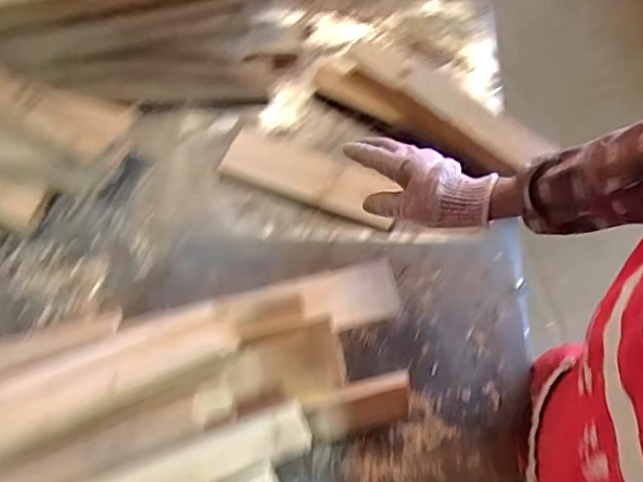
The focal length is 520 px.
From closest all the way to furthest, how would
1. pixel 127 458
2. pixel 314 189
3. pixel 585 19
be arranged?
1. pixel 127 458
2. pixel 314 189
3. pixel 585 19

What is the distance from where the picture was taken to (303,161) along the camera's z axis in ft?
2.667

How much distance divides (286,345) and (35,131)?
48.3cm

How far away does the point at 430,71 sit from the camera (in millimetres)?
869

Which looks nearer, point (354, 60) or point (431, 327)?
point (431, 327)

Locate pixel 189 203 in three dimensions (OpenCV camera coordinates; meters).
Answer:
(-0.193, -0.054, 0.768)

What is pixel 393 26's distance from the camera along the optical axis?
918 millimetres

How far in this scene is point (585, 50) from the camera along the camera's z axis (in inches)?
66.02

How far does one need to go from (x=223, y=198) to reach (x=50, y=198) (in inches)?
10.14

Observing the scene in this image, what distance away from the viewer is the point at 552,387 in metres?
0.536

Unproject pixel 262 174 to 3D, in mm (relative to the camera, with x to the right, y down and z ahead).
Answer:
(-88, -99, 792)

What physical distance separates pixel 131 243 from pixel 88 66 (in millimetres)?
309

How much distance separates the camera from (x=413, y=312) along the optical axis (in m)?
0.698

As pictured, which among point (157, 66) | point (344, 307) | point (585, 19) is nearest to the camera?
point (344, 307)

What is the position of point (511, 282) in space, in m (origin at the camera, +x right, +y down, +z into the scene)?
(0.259, 0.057, 0.709)

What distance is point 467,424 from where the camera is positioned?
63.6 cm

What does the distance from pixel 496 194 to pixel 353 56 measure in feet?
1.440

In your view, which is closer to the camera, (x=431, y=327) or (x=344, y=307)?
(x=344, y=307)

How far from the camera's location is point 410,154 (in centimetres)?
57.6

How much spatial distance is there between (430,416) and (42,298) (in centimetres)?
55.9

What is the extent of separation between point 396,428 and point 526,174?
336mm

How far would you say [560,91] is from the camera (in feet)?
5.573

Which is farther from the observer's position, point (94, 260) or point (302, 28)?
point (302, 28)
